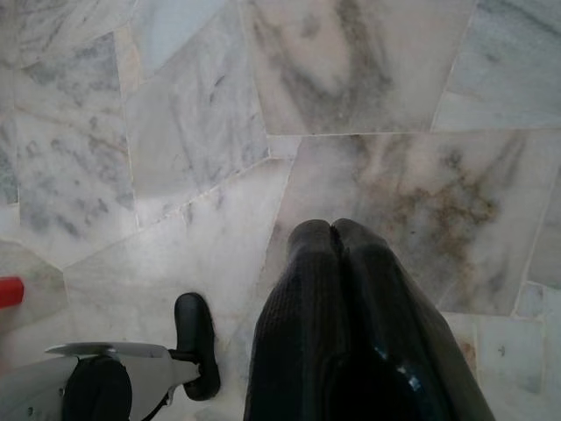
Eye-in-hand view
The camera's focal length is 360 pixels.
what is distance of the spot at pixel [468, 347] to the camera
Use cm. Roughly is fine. About 60 cm.
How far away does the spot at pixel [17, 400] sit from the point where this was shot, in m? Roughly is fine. About 0.29 m.
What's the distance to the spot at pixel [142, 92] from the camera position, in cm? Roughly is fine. About 80 cm.
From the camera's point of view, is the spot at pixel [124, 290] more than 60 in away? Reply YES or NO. NO.
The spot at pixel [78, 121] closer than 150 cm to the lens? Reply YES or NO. YES.
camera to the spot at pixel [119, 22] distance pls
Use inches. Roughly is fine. About 33 in.
